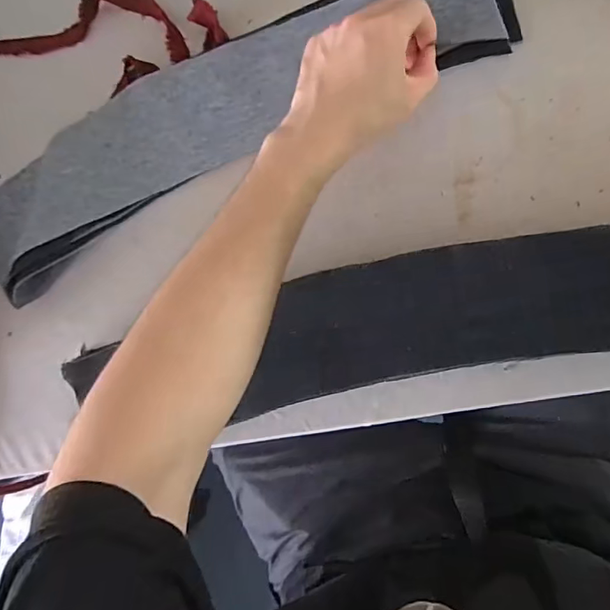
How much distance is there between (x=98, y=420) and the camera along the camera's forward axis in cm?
25.6

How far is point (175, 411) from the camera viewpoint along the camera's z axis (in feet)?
0.860

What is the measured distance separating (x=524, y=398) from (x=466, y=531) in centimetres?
10.9

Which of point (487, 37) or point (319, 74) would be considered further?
point (487, 37)

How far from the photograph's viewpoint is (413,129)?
369mm

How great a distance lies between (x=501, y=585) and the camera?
32.1cm

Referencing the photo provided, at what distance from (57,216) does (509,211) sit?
1.189 ft

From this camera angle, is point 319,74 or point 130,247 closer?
point 319,74

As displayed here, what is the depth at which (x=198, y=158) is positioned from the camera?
406 mm

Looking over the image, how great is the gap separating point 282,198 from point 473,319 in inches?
6.45

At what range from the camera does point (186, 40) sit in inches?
15.57

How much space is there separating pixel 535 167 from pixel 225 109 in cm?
25.0

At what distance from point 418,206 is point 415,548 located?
0.852ft

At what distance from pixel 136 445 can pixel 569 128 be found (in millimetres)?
351

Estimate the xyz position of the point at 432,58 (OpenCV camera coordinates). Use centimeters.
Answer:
(9.2, -17.8, 32.5)

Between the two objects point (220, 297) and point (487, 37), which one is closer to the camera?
point (220, 297)

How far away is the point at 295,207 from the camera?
0.285m

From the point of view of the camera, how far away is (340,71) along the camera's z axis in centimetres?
29.3

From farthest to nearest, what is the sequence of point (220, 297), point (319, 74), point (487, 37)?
point (487, 37) → point (319, 74) → point (220, 297)

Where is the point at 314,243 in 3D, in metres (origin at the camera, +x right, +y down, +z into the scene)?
(0.010, -0.051, 0.389)

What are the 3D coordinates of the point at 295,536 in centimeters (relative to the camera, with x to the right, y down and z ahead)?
(-0.5, 20.8, 48.1)

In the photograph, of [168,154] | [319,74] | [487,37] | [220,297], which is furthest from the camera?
[168,154]

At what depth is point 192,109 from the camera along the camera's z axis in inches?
15.48
